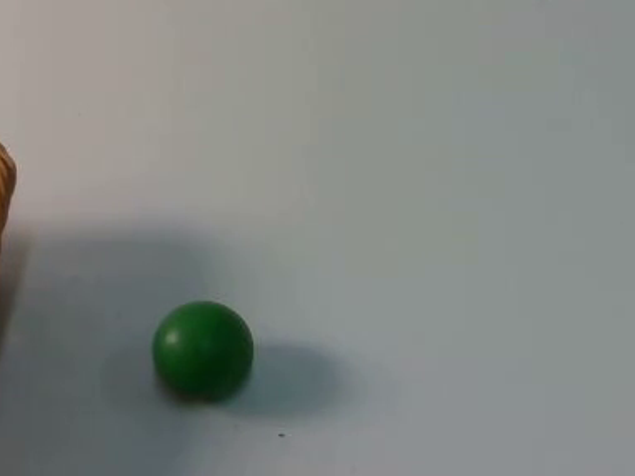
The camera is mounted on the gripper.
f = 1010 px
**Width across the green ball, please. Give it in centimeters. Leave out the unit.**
4.3

